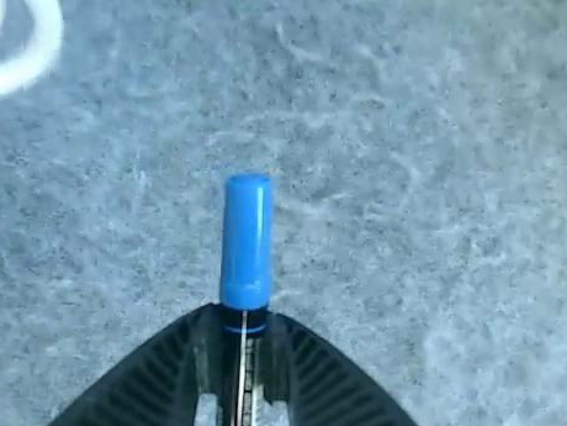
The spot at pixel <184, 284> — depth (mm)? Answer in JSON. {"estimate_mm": 183}
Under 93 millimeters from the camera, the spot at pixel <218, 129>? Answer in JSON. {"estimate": false}
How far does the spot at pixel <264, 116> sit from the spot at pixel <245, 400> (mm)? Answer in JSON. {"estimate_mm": 89}
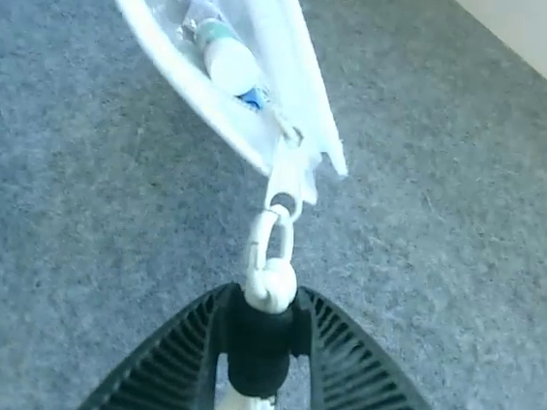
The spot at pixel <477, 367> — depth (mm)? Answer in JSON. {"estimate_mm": 233}
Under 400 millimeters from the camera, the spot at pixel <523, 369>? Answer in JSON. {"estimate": true}
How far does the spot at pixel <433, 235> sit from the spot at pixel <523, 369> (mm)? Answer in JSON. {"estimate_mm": 90}
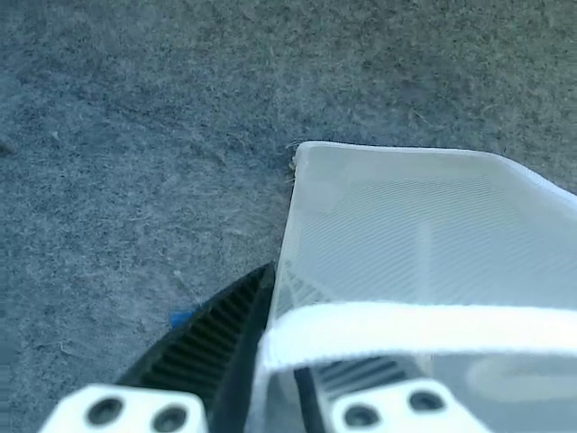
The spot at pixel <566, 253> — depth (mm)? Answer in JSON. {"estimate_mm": 250}
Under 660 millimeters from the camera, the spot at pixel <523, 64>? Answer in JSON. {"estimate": true}
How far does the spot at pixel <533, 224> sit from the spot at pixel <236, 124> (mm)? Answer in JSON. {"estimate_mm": 200}
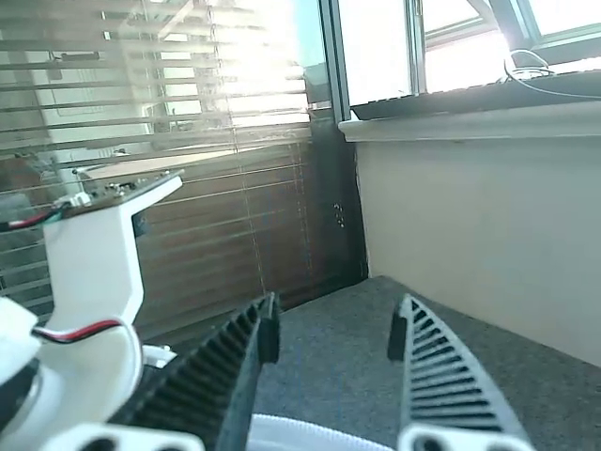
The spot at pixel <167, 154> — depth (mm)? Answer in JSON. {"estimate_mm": 603}
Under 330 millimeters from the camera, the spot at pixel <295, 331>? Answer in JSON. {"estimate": false}
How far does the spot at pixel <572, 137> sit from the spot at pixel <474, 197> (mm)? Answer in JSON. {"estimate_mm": 141}
